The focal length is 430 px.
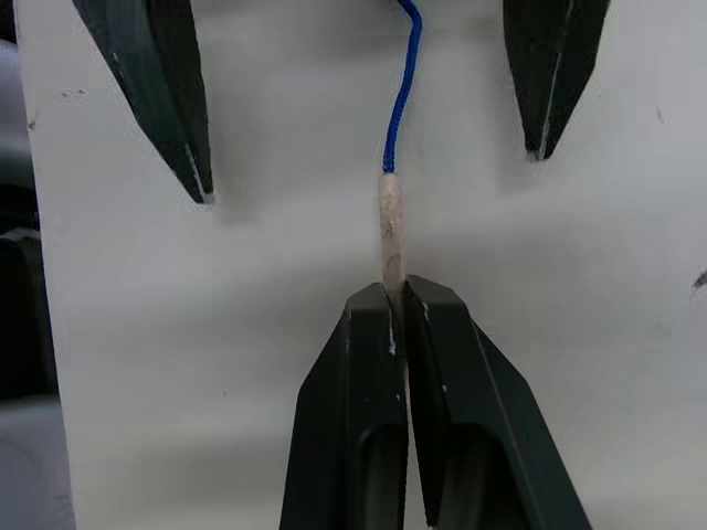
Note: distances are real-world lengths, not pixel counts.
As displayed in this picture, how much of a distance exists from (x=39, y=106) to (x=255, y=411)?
0.099m

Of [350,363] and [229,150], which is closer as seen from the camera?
[350,363]

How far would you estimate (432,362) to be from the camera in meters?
0.067

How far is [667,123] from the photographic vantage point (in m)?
0.115

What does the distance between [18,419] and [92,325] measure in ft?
0.615

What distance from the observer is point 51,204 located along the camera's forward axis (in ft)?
0.361

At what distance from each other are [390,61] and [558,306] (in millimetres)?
78

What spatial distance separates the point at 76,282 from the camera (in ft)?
0.352

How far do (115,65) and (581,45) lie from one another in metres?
0.086

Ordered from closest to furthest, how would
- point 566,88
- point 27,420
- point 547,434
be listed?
point 547,434 → point 566,88 → point 27,420

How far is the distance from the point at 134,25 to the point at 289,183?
0.155ft

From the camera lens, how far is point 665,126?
0.115 metres

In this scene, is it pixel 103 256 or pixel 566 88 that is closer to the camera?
pixel 566 88

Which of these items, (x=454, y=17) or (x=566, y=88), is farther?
(x=454, y=17)

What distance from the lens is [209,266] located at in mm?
108

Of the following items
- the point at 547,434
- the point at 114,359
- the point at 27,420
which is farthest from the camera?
the point at 27,420

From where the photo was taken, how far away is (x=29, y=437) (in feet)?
0.748

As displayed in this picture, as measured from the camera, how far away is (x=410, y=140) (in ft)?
0.371

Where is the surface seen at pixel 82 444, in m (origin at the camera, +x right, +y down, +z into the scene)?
(-0.064, 0.043, 0.101)

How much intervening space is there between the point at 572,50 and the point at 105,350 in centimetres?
12.1

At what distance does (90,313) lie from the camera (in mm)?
106

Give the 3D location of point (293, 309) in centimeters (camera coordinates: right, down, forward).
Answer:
(-1.5, 1.2, 10.6)

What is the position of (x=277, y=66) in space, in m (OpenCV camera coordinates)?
(-0.020, -0.053, 0.116)
